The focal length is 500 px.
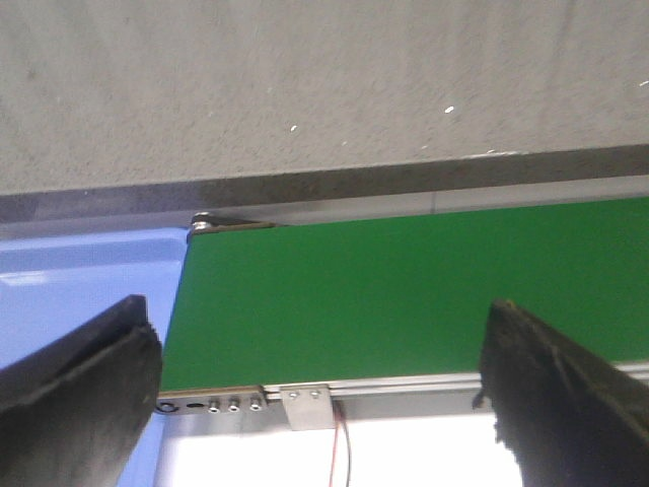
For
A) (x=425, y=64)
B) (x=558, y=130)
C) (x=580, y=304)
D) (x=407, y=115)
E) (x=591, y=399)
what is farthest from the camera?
(x=425, y=64)

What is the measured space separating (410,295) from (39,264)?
15.54 inches

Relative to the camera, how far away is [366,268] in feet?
1.322

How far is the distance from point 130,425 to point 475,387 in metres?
0.294

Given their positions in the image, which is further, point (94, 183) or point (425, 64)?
point (425, 64)

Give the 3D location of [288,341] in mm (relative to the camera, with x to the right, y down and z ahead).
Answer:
(-27, 88, 364)

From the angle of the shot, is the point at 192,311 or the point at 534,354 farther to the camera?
the point at 192,311

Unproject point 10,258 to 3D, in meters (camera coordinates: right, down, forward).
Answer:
(-0.329, 0.039, 0.524)

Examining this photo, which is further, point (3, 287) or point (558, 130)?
point (3, 287)

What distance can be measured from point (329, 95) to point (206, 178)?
0.574 feet

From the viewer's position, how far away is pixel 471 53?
593 millimetres

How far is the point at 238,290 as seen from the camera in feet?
1.317

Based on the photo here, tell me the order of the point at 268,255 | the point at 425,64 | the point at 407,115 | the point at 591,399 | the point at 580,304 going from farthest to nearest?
the point at 425,64 > the point at 407,115 > the point at 268,255 > the point at 580,304 > the point at 591,399

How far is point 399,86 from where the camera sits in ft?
1.820

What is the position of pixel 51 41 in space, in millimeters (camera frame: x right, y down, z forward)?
(-404, -265, 739)

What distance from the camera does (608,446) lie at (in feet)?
0.221

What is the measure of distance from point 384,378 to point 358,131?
25.5 cm

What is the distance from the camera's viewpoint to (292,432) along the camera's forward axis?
1.274ft

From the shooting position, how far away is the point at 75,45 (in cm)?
72.1

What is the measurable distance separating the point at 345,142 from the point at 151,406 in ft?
1.340

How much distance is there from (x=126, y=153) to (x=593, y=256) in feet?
1.439

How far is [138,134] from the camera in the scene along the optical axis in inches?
20.94

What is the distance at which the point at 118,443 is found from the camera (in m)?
0.088
